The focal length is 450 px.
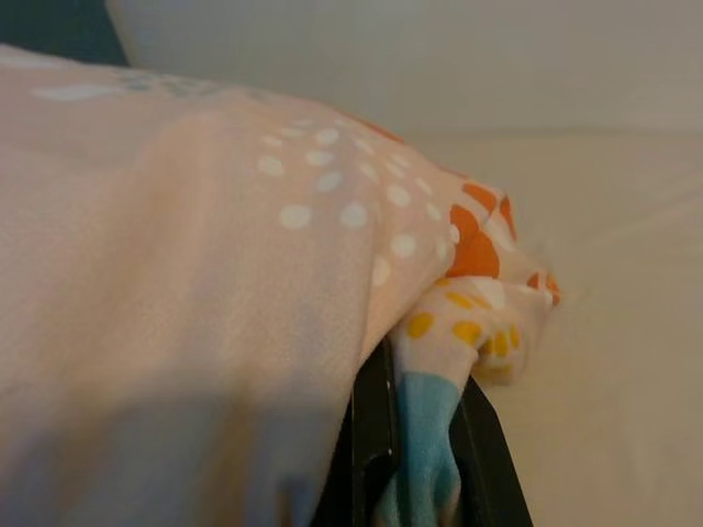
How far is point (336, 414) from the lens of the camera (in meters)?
0.066

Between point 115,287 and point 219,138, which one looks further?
point 219,138

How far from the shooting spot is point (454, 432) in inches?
2.67

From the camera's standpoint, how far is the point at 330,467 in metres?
0.065

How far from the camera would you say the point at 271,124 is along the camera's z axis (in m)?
0.108

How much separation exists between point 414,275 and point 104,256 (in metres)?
0.053

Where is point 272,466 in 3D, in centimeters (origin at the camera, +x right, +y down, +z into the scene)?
(-1.1, 2.9, 6.3)

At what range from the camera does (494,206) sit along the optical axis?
0.140m

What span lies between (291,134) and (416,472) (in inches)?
3.03

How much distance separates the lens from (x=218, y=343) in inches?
2.58

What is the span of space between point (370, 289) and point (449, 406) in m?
0.023

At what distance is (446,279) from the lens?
4.09 inches

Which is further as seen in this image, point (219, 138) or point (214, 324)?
point (219, 138)

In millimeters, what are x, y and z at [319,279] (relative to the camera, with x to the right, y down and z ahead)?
(-5, 3, 73)

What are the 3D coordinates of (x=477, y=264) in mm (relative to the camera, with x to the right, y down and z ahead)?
(32, 0, 116)

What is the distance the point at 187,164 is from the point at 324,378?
4.7 cm

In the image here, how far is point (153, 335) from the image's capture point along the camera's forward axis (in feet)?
0.213

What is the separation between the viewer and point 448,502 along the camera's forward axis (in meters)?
0.063

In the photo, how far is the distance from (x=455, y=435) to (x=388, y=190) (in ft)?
0.177
